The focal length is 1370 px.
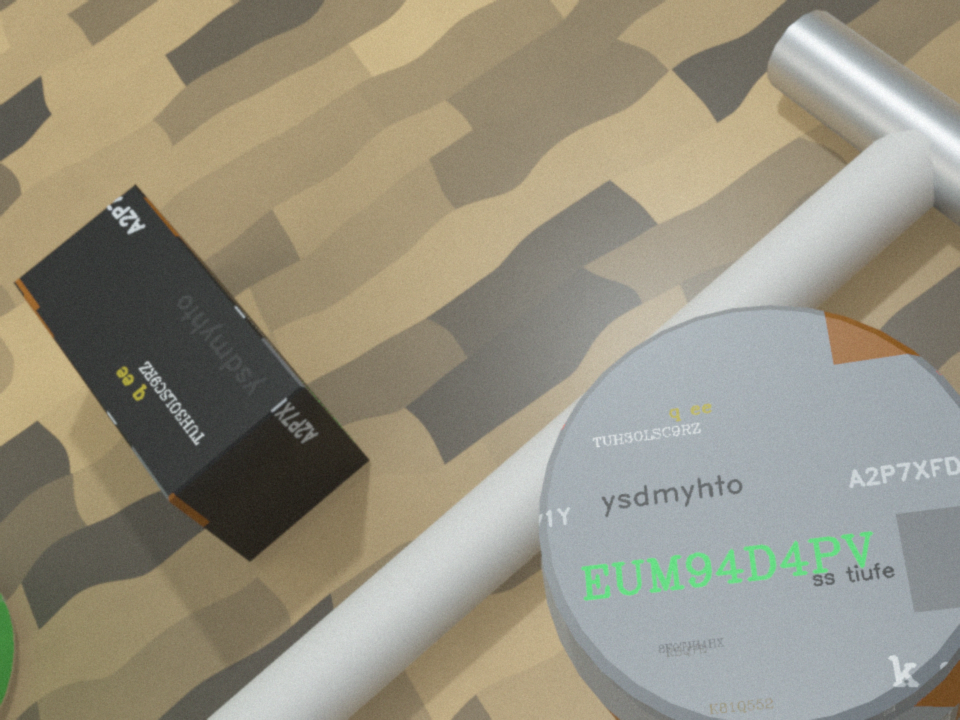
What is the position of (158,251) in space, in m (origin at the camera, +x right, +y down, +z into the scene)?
(-0.094, -0.032, 0.401)

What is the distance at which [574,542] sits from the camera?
24.7 cm

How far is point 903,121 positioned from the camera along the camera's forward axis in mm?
389

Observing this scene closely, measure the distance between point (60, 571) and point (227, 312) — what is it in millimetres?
108

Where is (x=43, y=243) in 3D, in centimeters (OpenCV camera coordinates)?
(-15.5, -4.1, 48.7)

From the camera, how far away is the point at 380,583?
37.0cm

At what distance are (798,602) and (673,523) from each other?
0.03 meters

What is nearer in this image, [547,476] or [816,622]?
[816,622]

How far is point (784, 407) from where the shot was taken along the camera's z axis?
24.8cm

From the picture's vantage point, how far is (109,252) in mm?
405

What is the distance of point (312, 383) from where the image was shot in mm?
433

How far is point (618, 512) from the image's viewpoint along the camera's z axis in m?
0.25

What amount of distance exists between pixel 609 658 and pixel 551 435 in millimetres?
143

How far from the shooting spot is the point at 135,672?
0.41m

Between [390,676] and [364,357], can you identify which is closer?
[390,676]

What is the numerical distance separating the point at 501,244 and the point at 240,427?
0.11 metres

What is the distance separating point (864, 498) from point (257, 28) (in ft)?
1.12

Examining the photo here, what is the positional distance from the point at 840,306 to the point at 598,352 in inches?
2.82

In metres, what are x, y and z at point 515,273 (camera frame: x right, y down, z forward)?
(0.011, -0.027, 0.431)

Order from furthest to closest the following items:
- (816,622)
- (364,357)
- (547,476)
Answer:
(364,357), (547,476), (816,622)

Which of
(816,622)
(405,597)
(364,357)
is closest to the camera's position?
(816,622)

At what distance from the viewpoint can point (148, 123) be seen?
0.50 meters

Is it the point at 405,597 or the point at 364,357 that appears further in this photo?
the point at 364,357
